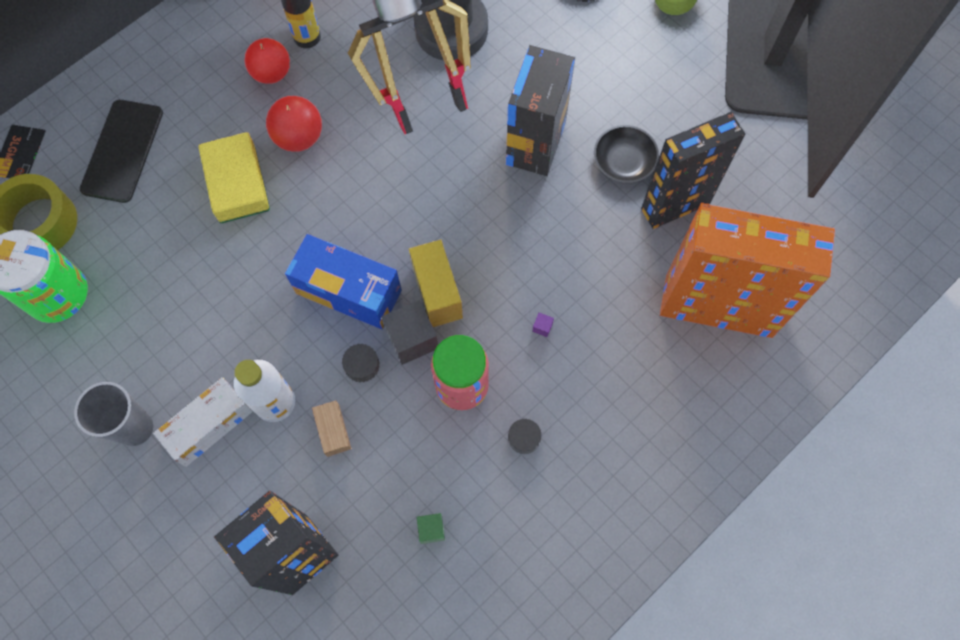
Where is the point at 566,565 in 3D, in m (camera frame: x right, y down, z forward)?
(0.107, 0.304, 1.117)

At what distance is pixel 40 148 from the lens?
132.0 cm

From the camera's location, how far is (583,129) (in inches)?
52.03

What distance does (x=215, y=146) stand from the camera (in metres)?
1.276

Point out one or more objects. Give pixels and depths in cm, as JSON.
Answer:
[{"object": "cube", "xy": [430, 528], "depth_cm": 110.4}]

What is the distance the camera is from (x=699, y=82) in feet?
4.416

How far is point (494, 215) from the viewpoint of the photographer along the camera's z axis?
4.189 feet

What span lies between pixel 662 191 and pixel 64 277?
2.573ft

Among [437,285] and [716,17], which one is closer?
[437,285]

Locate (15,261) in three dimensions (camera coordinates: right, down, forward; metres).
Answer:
(-0.578, -0.073, 1.125)

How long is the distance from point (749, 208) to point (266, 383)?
2.314 ft

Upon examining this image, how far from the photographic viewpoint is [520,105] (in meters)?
1.152

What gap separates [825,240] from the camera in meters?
1.020

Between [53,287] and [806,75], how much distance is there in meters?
1.092

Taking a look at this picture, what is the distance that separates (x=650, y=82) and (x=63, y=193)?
0.857 metres

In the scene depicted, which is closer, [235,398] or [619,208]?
[235,398]

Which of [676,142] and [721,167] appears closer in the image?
[676,142]

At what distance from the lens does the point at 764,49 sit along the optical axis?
4.435 feet
